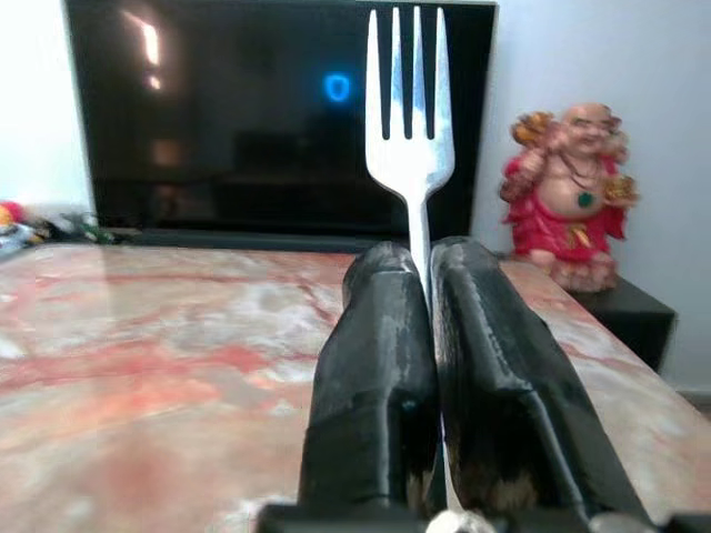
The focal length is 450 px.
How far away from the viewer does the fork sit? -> 4.4 in.
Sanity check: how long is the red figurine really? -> 17.5 in.
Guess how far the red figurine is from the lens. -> 42.3 in.
